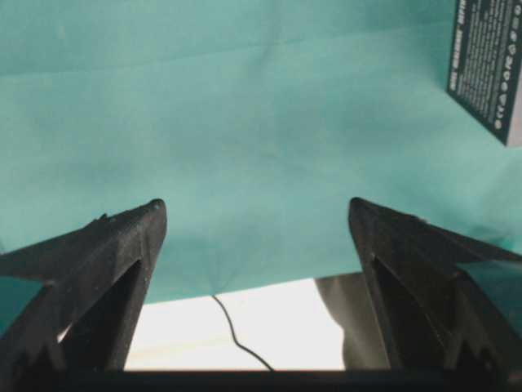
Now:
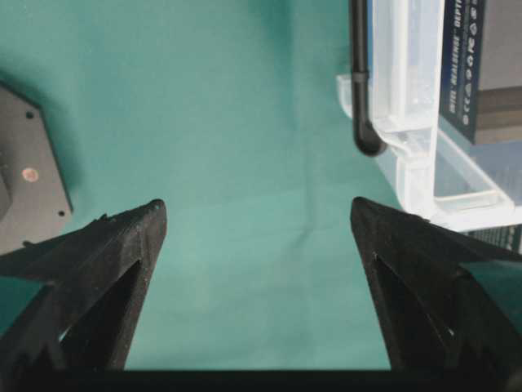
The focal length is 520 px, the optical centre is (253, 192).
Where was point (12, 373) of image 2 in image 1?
on the gripper
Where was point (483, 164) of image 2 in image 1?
out of view
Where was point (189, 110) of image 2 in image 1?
out of view
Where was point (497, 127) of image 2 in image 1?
out of view
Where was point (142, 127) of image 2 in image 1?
out of view
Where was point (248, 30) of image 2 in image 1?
out of view
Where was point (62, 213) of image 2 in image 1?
out of view
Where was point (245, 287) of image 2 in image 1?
[197, 123]
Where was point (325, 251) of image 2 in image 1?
[291, 75]
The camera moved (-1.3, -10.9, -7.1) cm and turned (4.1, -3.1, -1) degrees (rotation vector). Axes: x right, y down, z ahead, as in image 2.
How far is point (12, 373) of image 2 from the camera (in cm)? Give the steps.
In image 1: it moves with the camera, so can't triangulate
Depth ≈ 8.5 cm
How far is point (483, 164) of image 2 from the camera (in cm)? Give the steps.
In image 1: out of view, so can't triangulate
Depth ≈ 29.1 cm
